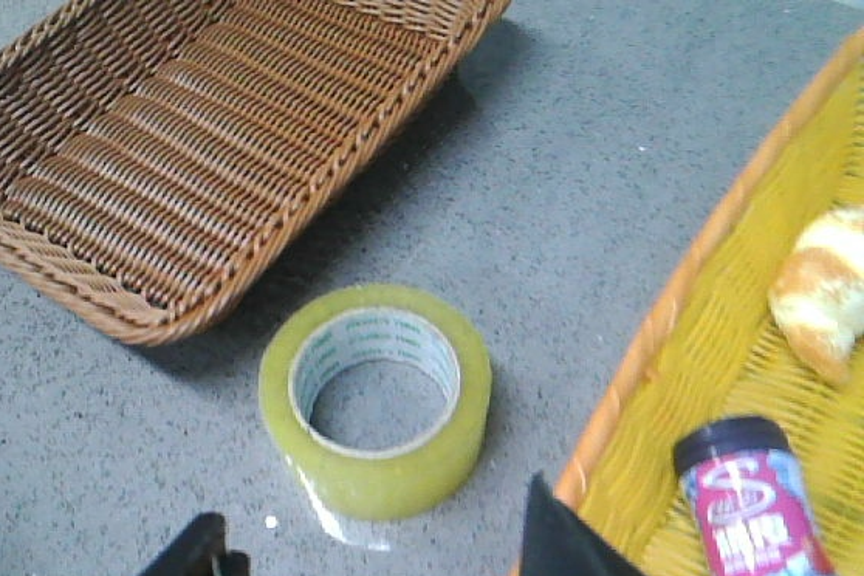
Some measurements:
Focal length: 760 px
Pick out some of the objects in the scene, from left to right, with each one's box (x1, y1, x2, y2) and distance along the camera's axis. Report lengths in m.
- clear yellow tape roll: [259, 285, 491, 520], 0.386 m
- bread roll: [770, 206, 864, 386], 0.363 m

